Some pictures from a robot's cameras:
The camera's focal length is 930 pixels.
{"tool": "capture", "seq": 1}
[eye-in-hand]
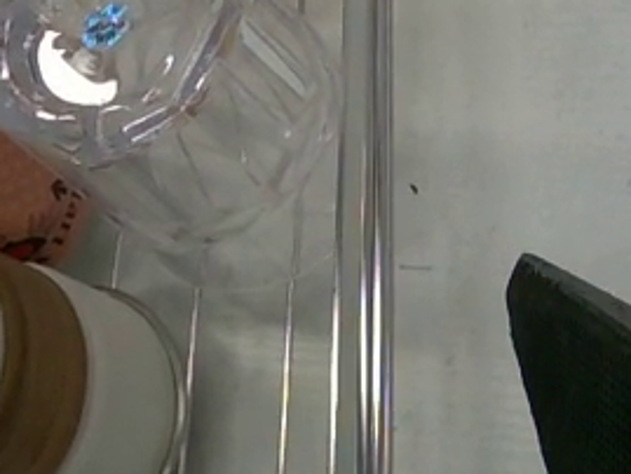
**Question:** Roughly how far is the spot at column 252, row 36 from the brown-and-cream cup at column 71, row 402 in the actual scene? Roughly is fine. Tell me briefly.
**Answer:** Straight line: 4 inches.

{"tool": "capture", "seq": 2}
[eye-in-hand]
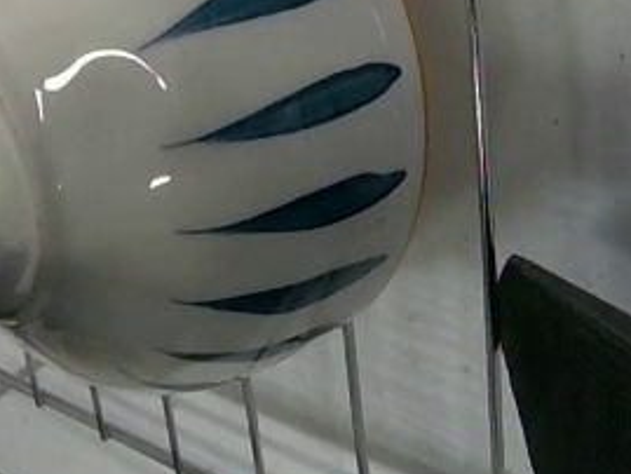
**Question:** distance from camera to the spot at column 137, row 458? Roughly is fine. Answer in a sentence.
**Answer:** I'd say 12 inches.

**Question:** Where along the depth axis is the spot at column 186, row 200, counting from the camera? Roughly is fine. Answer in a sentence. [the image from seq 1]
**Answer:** Its depth is about 8 inches.

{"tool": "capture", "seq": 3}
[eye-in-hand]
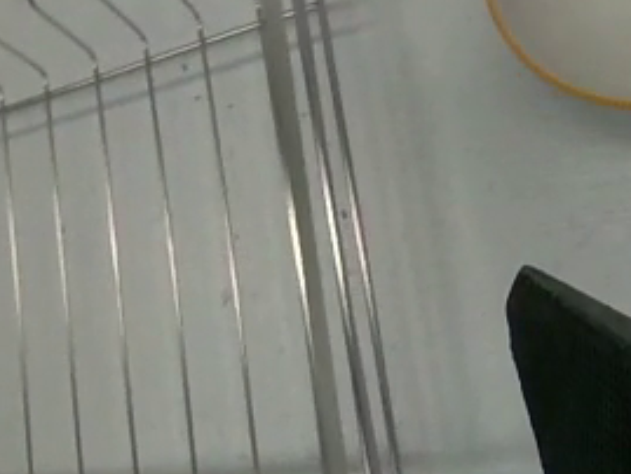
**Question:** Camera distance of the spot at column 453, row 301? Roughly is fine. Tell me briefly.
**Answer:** 15 inches or so.

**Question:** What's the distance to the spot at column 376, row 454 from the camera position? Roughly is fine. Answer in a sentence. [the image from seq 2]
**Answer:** The spot at column 376, row 454 sits about 9 inches away.

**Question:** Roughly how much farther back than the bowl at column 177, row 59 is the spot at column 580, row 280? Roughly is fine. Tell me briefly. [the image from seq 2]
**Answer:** 2 inches more distance.

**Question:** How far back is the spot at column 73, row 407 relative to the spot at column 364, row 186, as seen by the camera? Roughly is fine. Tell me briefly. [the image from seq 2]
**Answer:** 7 inches, approximately.

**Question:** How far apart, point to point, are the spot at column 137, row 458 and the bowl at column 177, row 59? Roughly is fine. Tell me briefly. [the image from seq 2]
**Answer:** 8 inches or so.

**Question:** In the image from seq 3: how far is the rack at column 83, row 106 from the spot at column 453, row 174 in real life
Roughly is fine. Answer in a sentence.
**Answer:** It comes to 8 inches.

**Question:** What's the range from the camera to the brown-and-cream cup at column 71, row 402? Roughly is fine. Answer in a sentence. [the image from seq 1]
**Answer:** It's roughly 9 inches from the lens.

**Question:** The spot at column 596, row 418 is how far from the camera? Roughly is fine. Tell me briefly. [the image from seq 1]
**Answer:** About 5 inches.

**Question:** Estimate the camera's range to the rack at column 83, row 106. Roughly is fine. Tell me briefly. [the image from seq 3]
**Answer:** About 18 inches.

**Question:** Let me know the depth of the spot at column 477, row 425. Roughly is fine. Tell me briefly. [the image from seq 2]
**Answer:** Maybe 8 inches.

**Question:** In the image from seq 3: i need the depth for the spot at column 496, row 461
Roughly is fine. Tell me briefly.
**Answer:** 14 inches or so.

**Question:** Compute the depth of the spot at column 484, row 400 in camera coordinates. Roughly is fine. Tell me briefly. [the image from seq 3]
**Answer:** Roughly 14 inches from the viewpoint.

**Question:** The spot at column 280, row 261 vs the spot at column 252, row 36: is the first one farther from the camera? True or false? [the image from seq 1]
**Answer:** True.

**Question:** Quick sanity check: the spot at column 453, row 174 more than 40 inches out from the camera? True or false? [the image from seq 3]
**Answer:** False.

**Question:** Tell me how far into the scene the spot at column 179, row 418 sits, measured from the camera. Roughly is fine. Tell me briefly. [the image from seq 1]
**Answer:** Somewhere near 10 inches.

